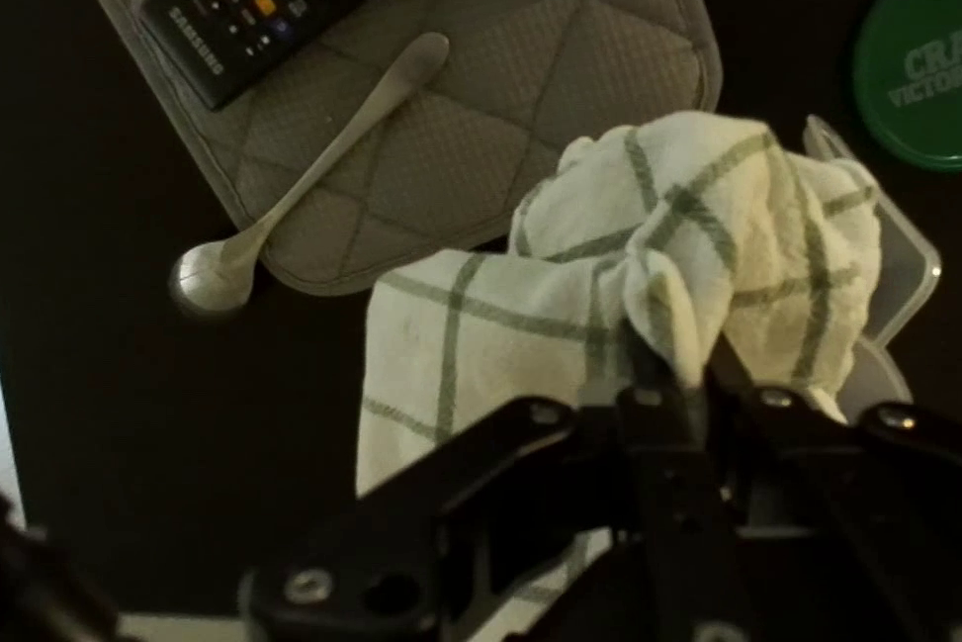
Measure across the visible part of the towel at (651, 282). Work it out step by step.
True span ~ 14.0 cm
Endpoints: (368, 326), (878, 247)
Span in the image = sqrt((878 - 368)**2 + (326 - 247)**2) = 516 px
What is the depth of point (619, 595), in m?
0.085
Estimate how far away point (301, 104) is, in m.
0.282
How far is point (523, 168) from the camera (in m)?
0.288
